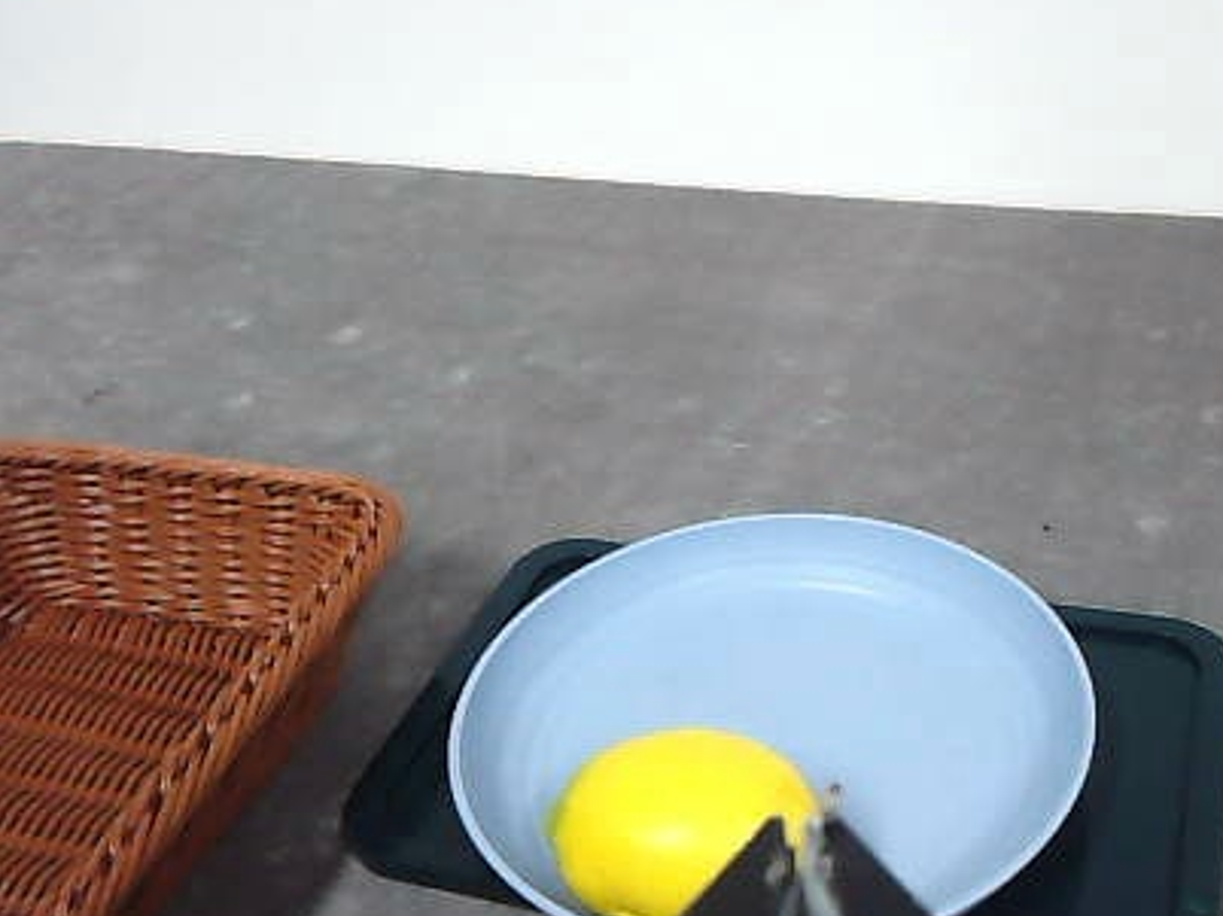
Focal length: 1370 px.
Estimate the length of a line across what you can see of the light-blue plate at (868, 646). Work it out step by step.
True size ≈ 19.5 cm
Opposite edges: (448, 757), (1090, 693)
Apparent size = sqrt((1090 - 448)^2 + (757 - 693)^2) = 645 px
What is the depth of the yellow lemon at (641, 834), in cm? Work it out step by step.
True size ≈ 6.4 cm
Opposite edges: (569, 883), (768, 749)
Apparent size = sqrt((768 - 569)^2 + (883 - 749)^2) = 240 px
Distance from the camera = focal length * true size / apparent size = 1370 * 6.4 / 240 = 36.5 cm
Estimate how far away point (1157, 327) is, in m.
0.649
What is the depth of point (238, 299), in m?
0.728
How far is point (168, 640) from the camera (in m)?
0.493
